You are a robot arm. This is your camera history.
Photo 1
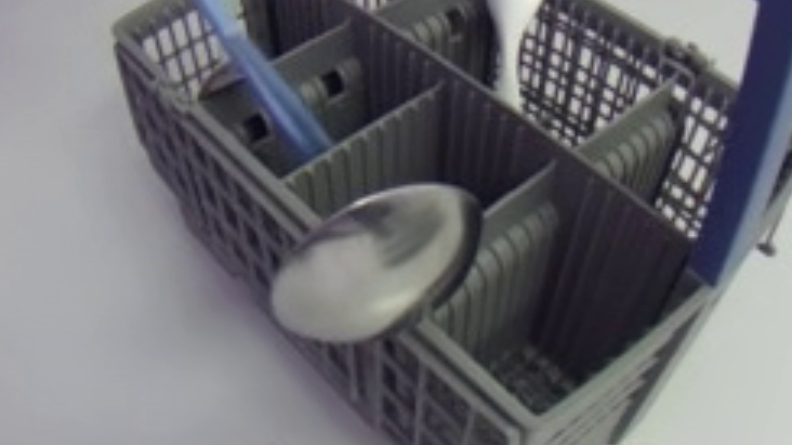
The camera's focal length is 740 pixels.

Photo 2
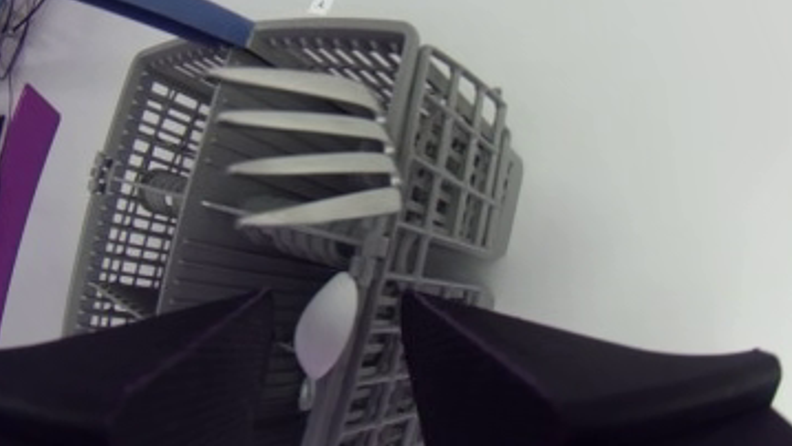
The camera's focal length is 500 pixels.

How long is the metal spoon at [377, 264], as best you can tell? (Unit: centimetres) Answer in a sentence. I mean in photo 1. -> The actual length of the metal spoon at [377, 264] is close to 5 cm.
